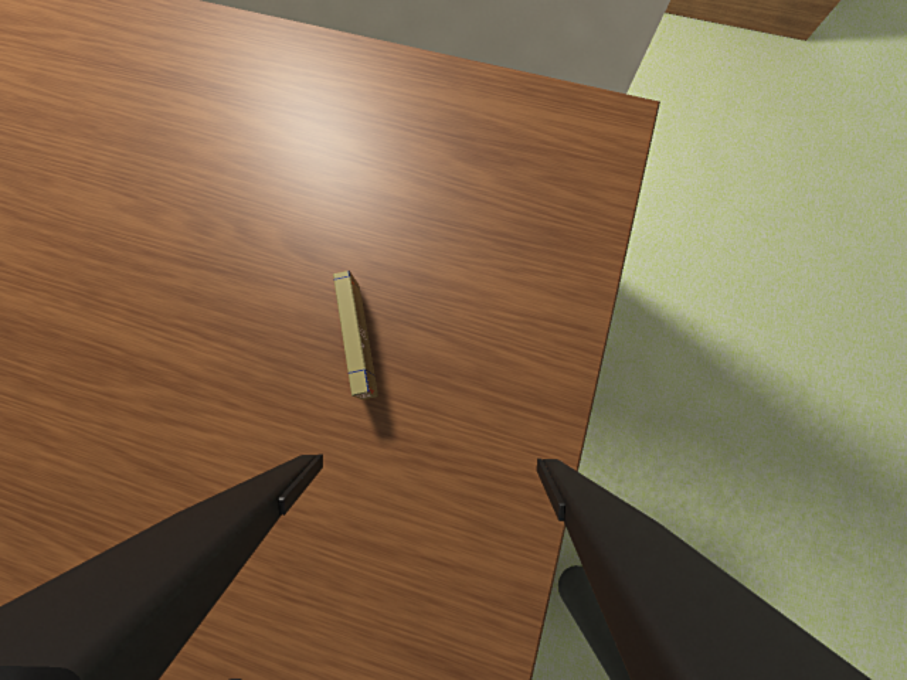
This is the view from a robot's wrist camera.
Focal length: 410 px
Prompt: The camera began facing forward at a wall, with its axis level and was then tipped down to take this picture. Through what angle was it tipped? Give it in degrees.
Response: 76°

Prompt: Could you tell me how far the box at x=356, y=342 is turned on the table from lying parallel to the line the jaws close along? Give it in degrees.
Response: 77°

